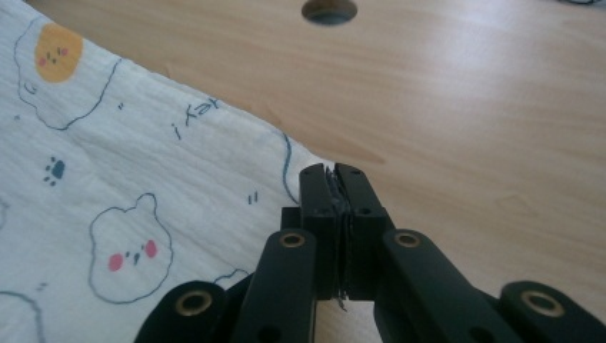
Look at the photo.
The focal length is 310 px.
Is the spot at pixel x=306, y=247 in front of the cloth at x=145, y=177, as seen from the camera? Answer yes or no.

yes

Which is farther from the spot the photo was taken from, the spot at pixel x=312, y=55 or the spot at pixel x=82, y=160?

the spot at pixel x=312, y=55

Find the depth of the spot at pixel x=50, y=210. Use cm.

18.2 cm

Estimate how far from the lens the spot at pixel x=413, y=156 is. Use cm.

19.1 cm

